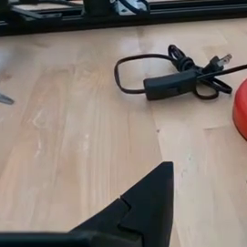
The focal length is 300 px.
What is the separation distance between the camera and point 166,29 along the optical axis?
0.513m

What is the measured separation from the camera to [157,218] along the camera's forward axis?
0.234ft

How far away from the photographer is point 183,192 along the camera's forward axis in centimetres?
23.5

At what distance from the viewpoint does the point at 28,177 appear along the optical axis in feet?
0.900

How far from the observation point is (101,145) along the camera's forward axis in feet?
0.967

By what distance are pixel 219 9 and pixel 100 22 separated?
0.217m

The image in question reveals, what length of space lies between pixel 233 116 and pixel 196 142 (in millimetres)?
54

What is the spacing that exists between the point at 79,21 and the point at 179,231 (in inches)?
16.86

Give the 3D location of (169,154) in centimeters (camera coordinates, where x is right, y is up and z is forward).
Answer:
(4.3, -2.9, 27.2)

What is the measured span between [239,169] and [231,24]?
35.5cm

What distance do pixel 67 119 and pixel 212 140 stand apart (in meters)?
0.157

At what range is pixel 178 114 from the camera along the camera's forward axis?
1.040ft

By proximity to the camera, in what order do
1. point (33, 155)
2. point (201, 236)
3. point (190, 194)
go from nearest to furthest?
point (201, 236)
point (190, 194)
point (33, 155)

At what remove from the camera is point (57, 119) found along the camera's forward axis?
336 mm

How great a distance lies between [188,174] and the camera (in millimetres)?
250

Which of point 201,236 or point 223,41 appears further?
point 223,41

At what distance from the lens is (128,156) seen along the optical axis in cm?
27.7

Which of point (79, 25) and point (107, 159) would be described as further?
point (79, 25)

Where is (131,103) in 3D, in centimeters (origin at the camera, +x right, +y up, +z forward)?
(1.1, 2.3, 34.3)

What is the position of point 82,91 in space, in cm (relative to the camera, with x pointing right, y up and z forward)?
(-4.8, 3.9, 37.7)

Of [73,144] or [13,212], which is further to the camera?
[73,144]

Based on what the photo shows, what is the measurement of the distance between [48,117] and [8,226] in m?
0.133

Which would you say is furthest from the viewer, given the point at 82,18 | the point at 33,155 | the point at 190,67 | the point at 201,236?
the point at 82,18
